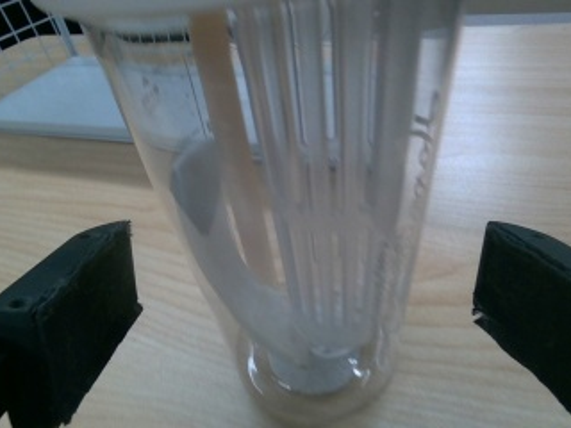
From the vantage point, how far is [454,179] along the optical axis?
0.794 feet

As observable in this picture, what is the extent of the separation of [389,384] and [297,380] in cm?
3.7

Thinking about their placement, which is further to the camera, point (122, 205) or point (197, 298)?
point (122, 205)

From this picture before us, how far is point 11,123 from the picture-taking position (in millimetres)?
366

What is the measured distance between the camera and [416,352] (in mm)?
164

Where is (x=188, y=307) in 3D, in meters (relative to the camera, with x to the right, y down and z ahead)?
(-0.049, 0.047, 0.194)

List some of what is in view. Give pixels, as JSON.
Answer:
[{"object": "tumbler", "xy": [297, 205]}]

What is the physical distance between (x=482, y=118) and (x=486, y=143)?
3.4cm

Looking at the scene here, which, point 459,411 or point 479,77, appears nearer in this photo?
point 459,411

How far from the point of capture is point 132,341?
7.21 inches

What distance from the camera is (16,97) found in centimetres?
40.8

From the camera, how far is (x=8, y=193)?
29.3 centimetres

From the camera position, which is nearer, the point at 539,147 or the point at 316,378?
the point at 316,378

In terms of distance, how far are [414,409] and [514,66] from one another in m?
0.317

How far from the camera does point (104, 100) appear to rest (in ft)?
1.196

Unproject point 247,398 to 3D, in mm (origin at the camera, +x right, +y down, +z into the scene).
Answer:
(-16, 75, 158)

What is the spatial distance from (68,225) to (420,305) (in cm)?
22.3

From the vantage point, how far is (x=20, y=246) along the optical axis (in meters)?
0.245
